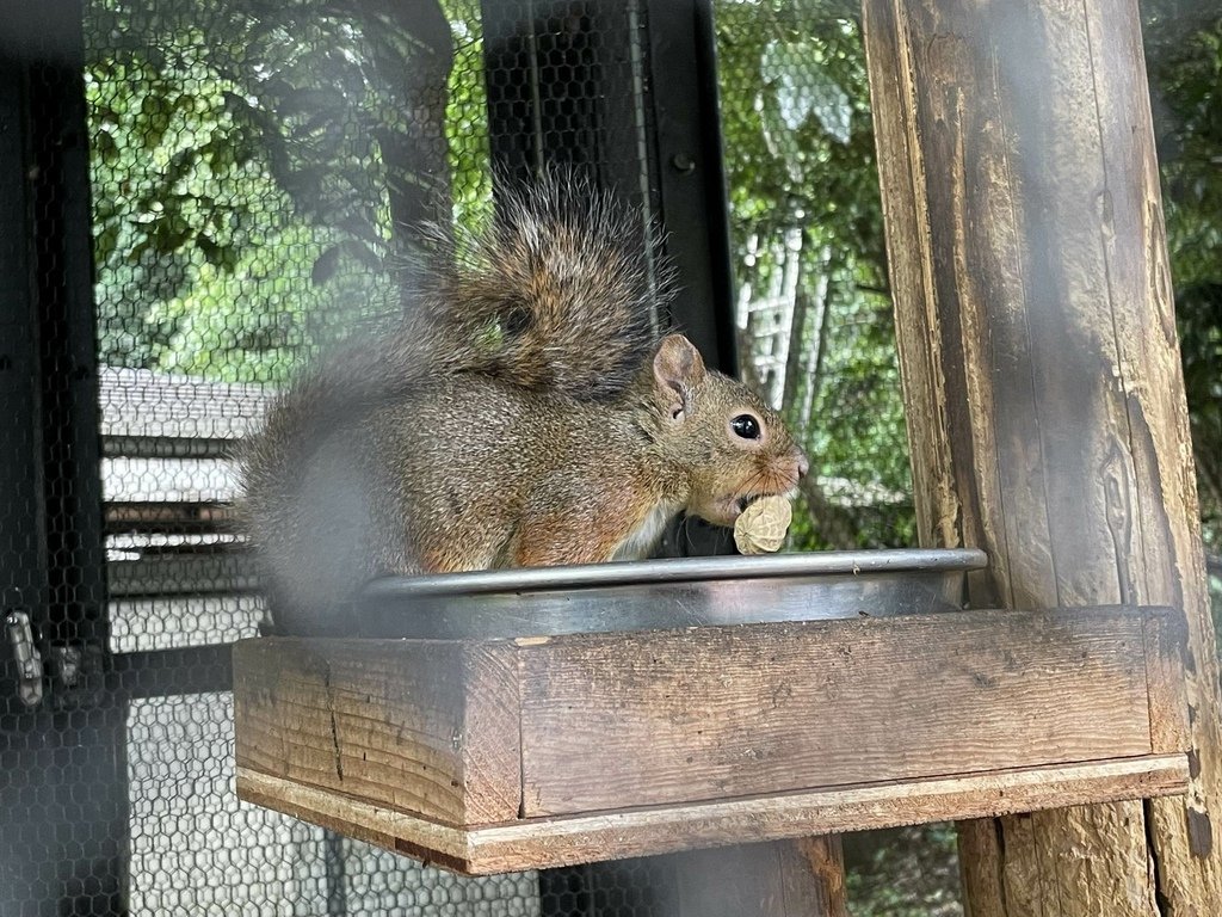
Can you estimate how long the metal feeding bowl seen at (662, 594) is?
Approximately 7.0 in
Okay, and how long is the wooden feeding platform seen at (704, 706)?
Approximately 10.2 in
how far between the metal feeding bowl seen at (662, 594) and the wooden feeding platform seen at (704, 706)
Approximately 1.6 in
Which of the brown squirrel seen at (505, 420) and the metal feeding bowl seen at (662, 594) is the camera farther from?
The brown squirrel
